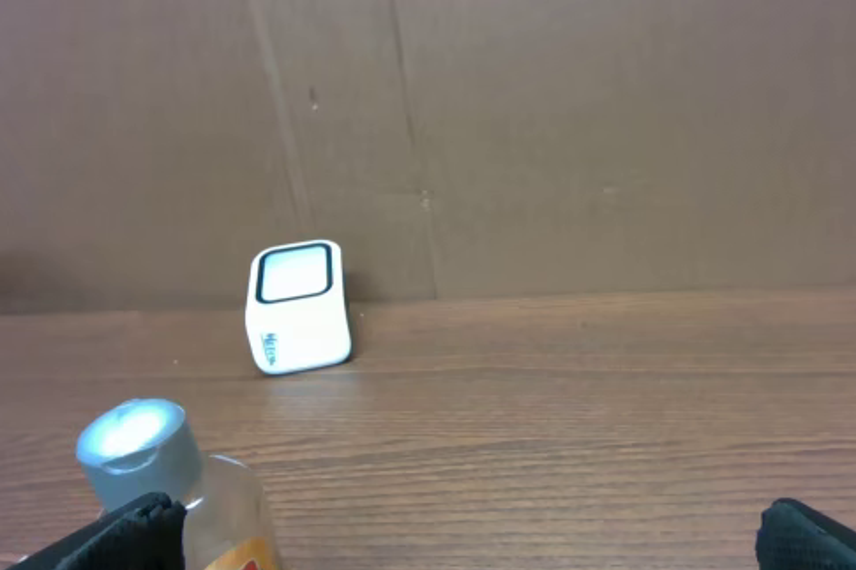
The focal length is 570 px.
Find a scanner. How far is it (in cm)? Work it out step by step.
Location: (299, 307)
Edge pixels: (245, 314), (345, 301)
Apparent size = sqrt((345 - 245)^2 + (314 - 301)^2) = 101 px
Actual size ≈ 8.9 cm
Distance = focal length * actual size / apparent size = 570 * 8.9 / 101 = 50.2 cm
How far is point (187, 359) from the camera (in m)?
0.59
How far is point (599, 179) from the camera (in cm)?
56.7
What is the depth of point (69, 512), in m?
0.39
